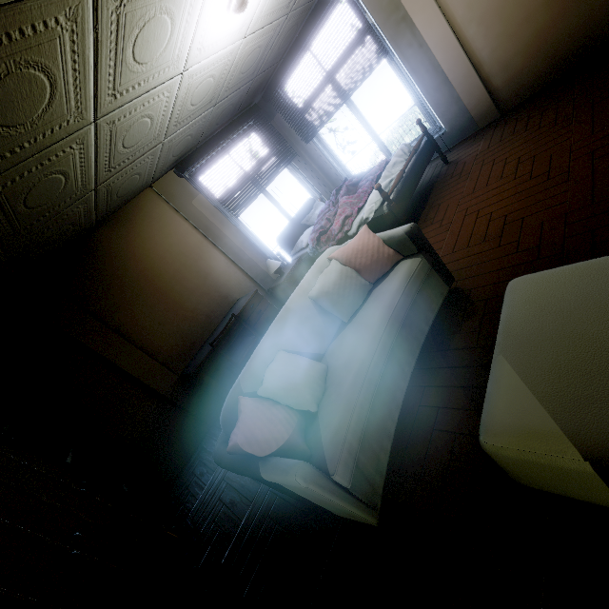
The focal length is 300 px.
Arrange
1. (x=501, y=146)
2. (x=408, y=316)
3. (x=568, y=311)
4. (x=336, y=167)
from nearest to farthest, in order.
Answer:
(x=568, y=311) < (x=408, y=316) < (x=501, y=146) < (x=336, y=167)

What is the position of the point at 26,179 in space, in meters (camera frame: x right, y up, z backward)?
(-1.96, 0.88, -2.14)

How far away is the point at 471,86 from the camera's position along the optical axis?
13.6 feet

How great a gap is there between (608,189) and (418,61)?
11.4ft

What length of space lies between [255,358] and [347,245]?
46.5 inches

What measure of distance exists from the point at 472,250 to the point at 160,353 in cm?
383

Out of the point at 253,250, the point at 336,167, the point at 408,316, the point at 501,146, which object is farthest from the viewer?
the point at 336,167

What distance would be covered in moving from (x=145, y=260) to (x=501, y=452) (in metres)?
4.37

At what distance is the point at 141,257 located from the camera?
416cm

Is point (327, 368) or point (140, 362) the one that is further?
point (140, 362)

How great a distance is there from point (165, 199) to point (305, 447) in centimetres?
419

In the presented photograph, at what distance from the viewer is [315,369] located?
2.02 meters

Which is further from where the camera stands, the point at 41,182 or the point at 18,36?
the point at 41,182

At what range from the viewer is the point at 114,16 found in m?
1.72

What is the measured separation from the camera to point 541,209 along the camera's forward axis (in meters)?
2.37

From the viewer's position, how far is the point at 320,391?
1929 millimetres

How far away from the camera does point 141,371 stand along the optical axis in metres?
3.87

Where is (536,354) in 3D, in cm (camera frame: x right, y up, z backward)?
(94, -20, -124)

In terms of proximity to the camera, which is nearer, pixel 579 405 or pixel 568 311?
pixel 579 405

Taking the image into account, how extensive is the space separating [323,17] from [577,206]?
4188 mm

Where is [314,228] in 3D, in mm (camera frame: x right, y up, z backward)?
(164, 1242, -5000)

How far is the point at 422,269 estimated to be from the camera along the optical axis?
2234mm

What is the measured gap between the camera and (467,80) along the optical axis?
13.5 ft
